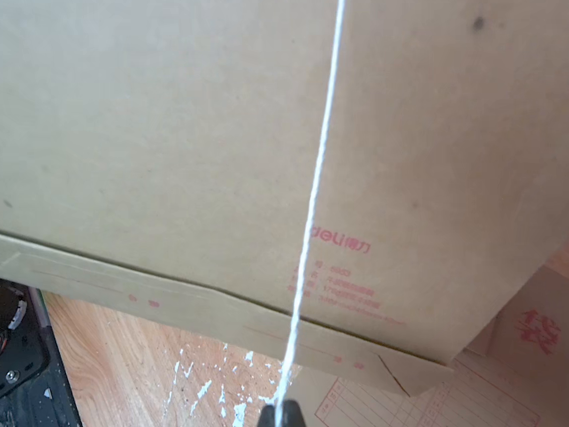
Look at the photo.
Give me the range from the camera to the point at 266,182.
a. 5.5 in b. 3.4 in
a. 5.5 in
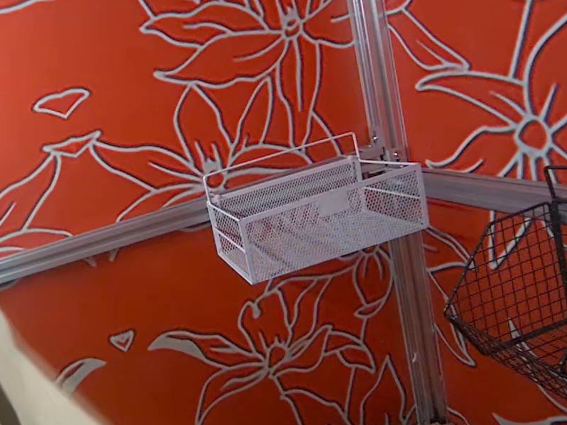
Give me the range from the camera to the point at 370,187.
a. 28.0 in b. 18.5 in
a. 28.0 in
